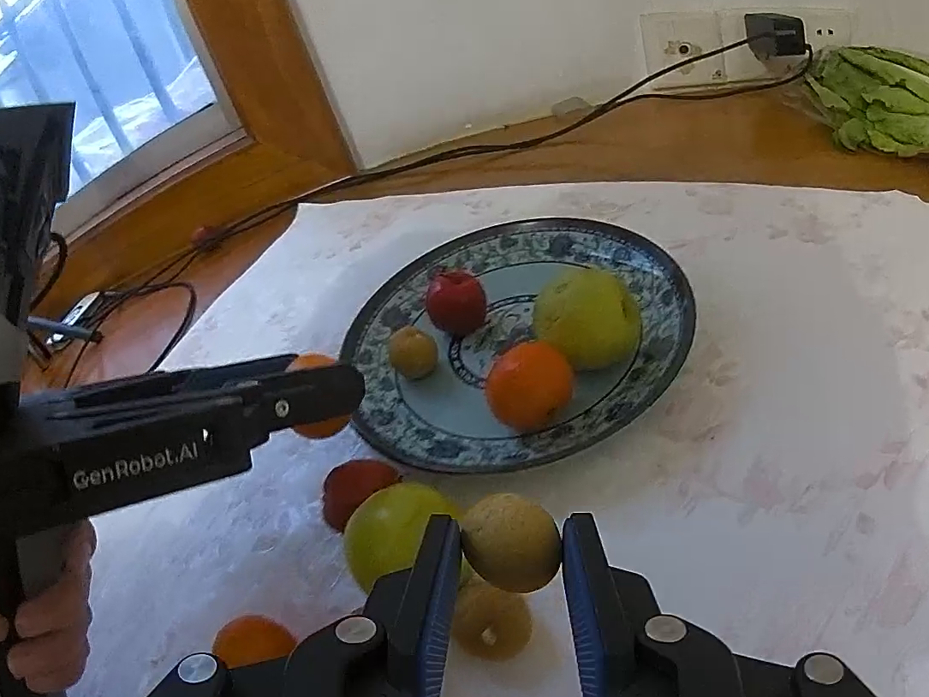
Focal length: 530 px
1. Quick check: how far is the orange located at (253,640) from the green apple located at (390,535), in inches? A rough figure will do.
3
2. Give me the range from the camera to the brown round fruit. (in inches) A rough figure will do.
4
3. Check whether the brown round fruit measures more than 2 inches from side to side. (yes/no)
no
4. The white flowered cloth — depth, in inches? A rough figure will do.
7
